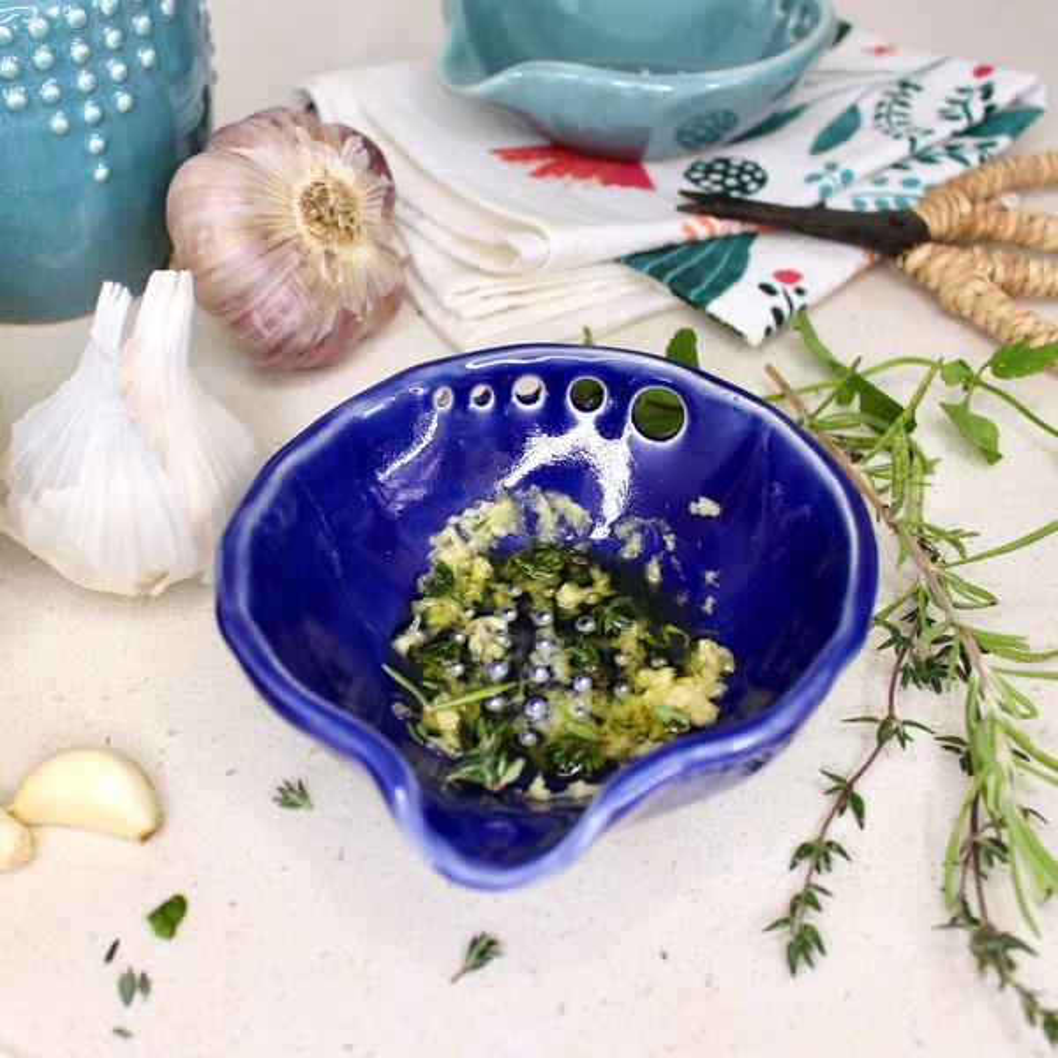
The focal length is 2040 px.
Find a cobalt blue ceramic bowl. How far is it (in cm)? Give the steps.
Pixel: (593, 452)
Endpoints: (217, 595), (873, 547)
Size in pixels = √((873 − 217)² + (595 − 547)²) = 658 px
Real size ≈ 13.3 cm
Depth = focal length × real size ÷ size in pixels = 2040 × 13.3 ÷ 658 = 41.2 cm
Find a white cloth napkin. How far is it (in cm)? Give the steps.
Pixel: (626, 223)
Endpoints: (399, 228), (1039, 111)
Size in pixels = √((1039 − 399)² + (228 − 111)²) = 651 px
Real size ≈ 17.6 cm
Depth = focal length × real size ÷ size in pixels = 2040 × 17.6 ÷ 651 = 55.2 cm
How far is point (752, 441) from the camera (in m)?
0.42
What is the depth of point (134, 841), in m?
0.39
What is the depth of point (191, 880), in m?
0.39
